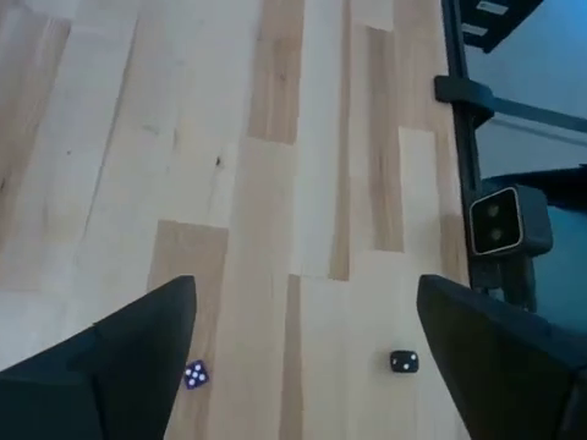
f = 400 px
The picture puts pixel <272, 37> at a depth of 332mm.
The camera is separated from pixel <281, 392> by 242mm.
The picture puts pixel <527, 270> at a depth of 273mm.
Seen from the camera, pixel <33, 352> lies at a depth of 214mm.
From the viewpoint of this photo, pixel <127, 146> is 268mm away.
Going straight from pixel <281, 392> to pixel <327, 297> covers 68mm.
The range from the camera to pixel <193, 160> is 277mm.
